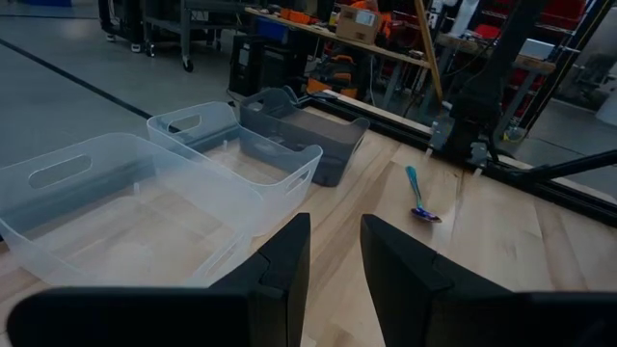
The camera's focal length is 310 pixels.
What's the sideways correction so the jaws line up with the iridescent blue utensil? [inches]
About 5.9 in right.
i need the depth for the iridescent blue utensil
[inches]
It's 18.3 in away.
